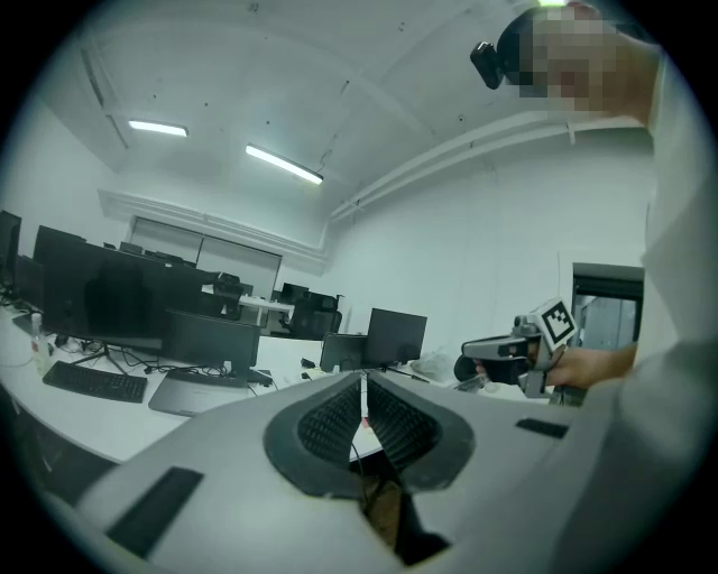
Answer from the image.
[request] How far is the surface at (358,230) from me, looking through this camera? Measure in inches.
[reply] Around 126.4 in
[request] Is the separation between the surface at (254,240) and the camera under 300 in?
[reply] Yes
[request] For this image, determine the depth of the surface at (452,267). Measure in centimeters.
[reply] Around 154.8 cm
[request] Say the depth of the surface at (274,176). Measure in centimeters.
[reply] Around 297.3 cm
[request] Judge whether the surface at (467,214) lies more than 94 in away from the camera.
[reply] No
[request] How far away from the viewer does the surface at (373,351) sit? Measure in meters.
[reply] Around 1.035 m
